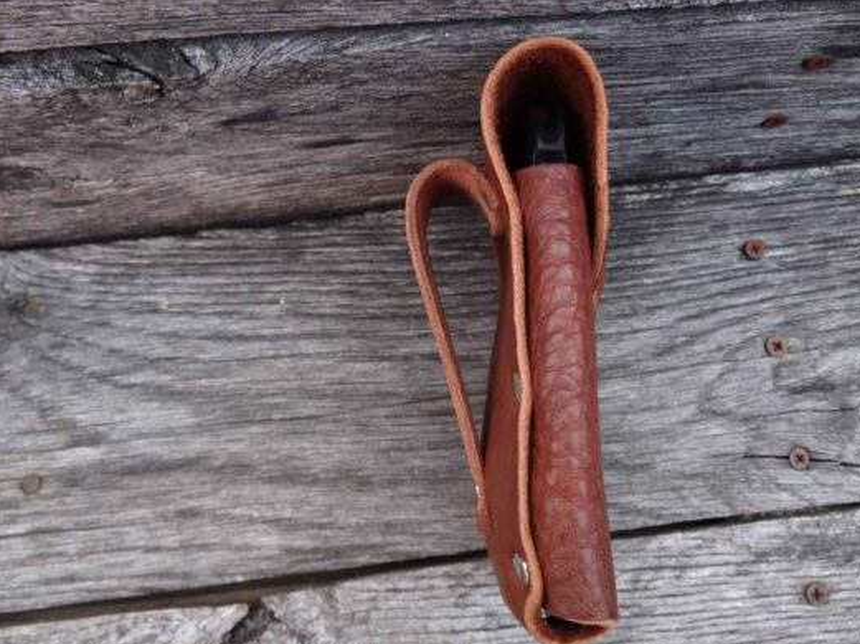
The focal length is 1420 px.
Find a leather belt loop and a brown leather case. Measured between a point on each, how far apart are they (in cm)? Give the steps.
Leather belt loop: at (436, 317), depth ≈ 38.4 cm
Brown leather case: at (535, 345), depth ≈ 34.8 cm
Difference in the image plane ≈ 2.6 cm
Depth difference = 38.4 - 34.8 = 3.6 cm
Total distance = √(difference in the image plane² + depth difference²) = √(2.6² + 3.6²) = 4.4 cm
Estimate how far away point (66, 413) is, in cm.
42.4
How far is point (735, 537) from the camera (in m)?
0.428
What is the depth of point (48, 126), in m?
0.391
